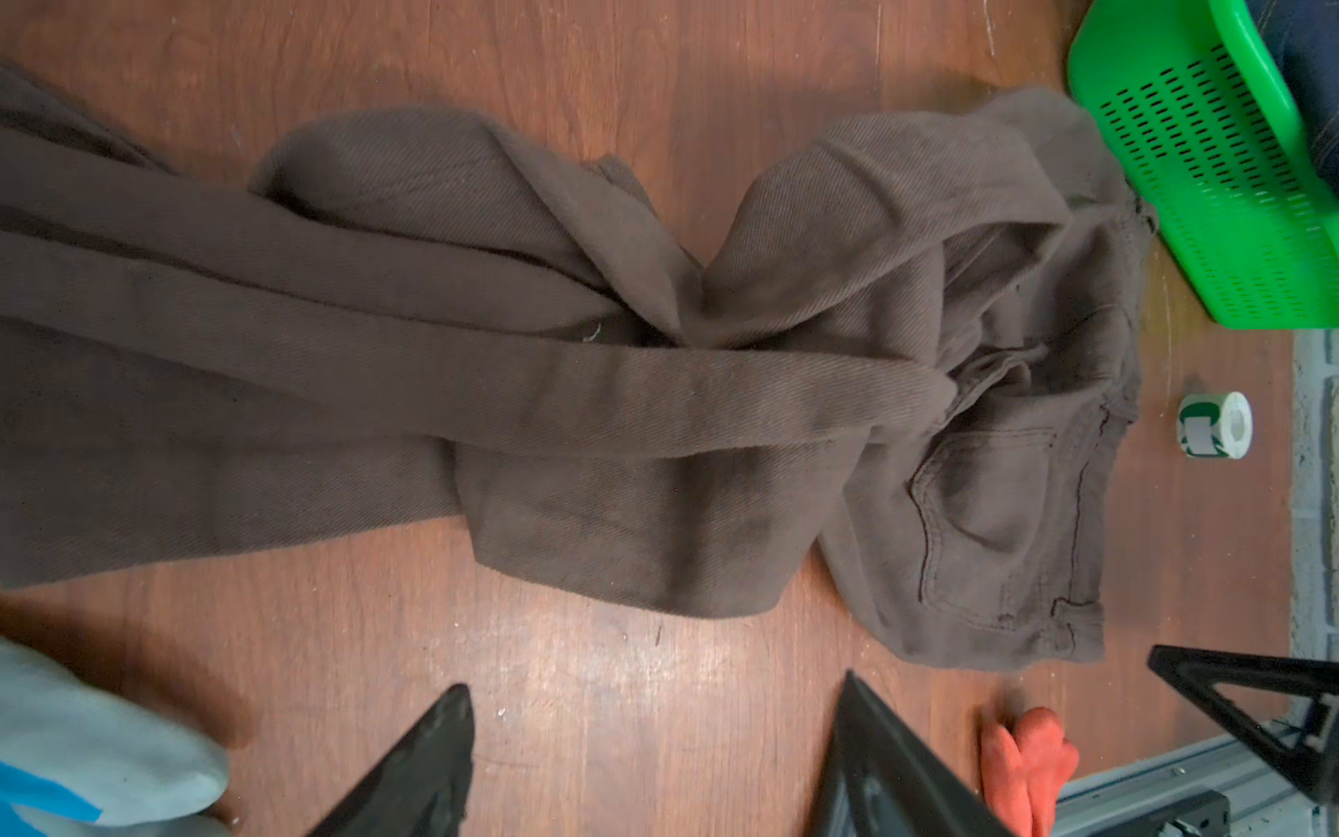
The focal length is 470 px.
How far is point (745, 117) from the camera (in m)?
0.26
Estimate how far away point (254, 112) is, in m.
0.18
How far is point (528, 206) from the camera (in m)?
0.16
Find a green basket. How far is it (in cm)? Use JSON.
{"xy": [1174, 74], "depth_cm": 30.9}
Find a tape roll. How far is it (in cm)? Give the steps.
Position in the image: (1215, 428)
Opposite edges: (1215, 394), (1215, 457)
Span in the image = 457 − 394 = 63 px
Real span ≈ 5.1 cm
Distance = focal length × real span ÷ span in the image = 470 × 5.1 ÷ 63 = 38.0 cm
